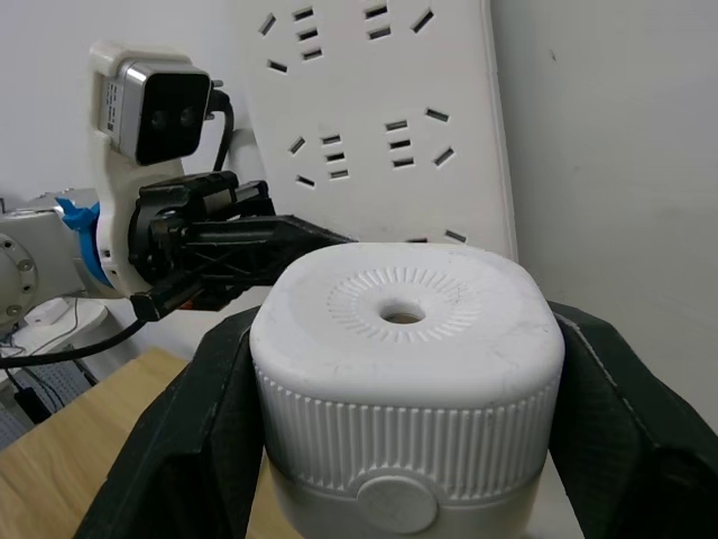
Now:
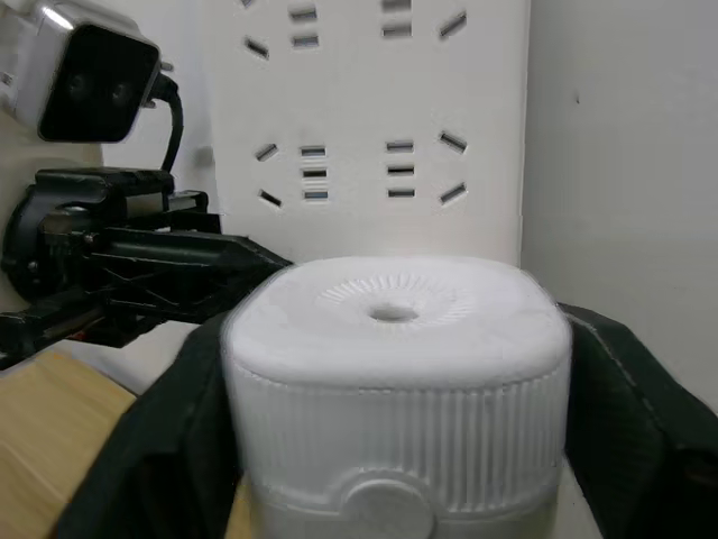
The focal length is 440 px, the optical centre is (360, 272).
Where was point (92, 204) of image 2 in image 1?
[180, 207]
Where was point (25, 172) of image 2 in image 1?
[132, 190]
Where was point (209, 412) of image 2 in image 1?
on the gripper
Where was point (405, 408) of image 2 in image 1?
moved
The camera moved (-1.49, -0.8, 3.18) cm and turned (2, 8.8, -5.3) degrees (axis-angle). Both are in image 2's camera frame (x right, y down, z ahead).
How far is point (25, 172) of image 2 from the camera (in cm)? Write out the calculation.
In image 1: (132, 190)
Lens distortion: too large to triangulate
Estimated depth ≈ 13.4 cm
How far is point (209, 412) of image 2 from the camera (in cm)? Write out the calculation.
In image 1: it moves with the camera, so can't triangulate
Estimated depth ≈ 6.3 cm
